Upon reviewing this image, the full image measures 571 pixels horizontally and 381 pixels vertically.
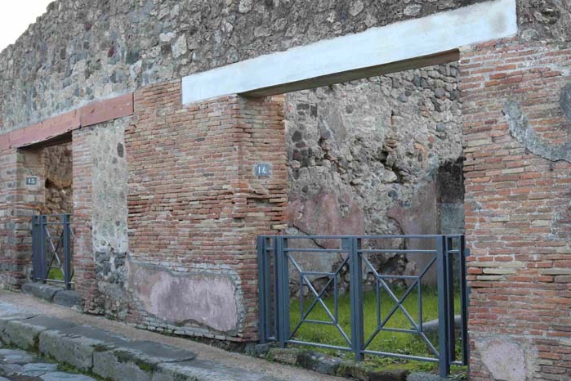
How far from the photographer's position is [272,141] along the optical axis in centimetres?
672

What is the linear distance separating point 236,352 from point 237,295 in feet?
1.62

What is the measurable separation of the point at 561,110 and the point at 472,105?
56 centimetres

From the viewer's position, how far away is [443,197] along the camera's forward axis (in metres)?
9.67

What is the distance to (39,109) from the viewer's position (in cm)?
977

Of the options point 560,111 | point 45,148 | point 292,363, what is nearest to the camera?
point 560,111

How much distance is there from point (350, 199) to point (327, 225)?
51 centimetres

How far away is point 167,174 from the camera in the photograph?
7.17 meters

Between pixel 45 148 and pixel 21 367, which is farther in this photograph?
pixel 45 148

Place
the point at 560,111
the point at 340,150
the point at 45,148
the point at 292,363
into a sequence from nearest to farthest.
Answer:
the point at 560,111 < the point at 292,363 < the point at 340,150 < the point at 45,148

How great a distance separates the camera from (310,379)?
5.43 metres

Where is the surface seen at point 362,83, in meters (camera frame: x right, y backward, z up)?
(0.91, -8.76, 1.27)

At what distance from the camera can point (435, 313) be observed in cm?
724

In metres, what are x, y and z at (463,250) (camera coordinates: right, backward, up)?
(1.20, -4.98, -0.40)

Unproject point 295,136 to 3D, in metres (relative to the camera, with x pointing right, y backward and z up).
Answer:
(0.11, -7.91, 0.58)

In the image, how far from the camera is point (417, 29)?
5069mm

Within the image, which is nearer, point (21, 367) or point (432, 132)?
point (21, 367)

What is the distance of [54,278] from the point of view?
10938mm

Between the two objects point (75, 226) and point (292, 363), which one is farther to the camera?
point (75, 226)

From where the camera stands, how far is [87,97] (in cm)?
851

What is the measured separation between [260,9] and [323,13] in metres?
0.75

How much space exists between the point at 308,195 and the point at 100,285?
2534mm

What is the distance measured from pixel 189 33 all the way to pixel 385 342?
3.38m
